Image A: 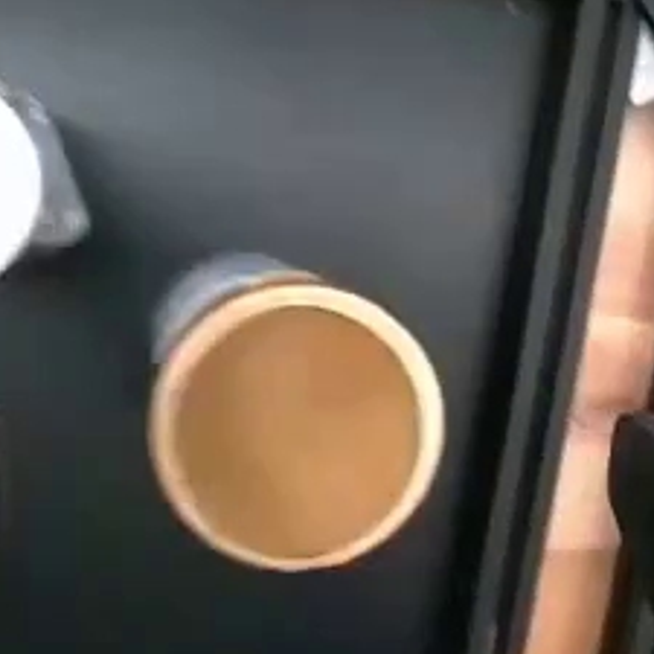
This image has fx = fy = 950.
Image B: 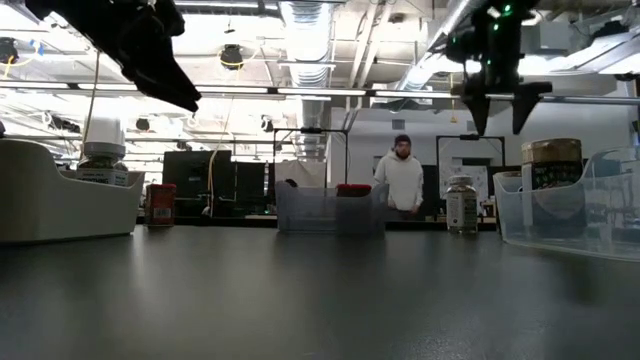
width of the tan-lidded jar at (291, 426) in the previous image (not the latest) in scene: 0.060 meters
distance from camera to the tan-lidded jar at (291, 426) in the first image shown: 0.193 meters
